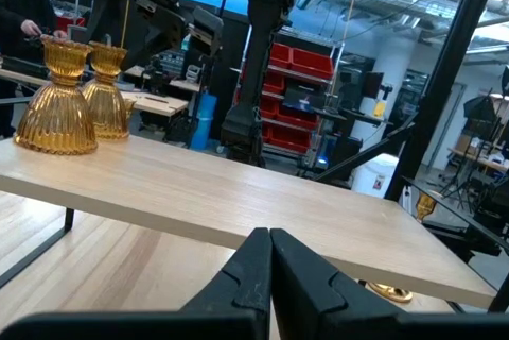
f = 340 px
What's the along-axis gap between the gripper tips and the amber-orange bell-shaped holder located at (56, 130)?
Around 188mm
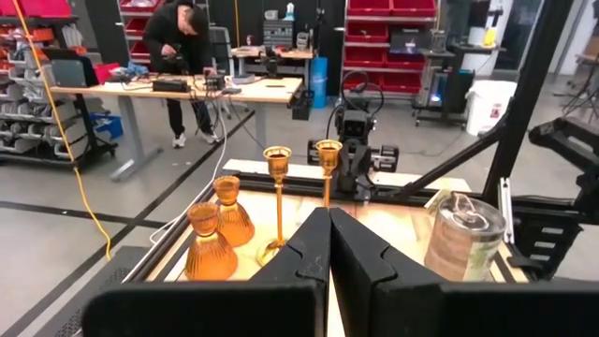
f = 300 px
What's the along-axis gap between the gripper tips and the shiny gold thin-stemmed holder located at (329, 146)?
Around 269mm
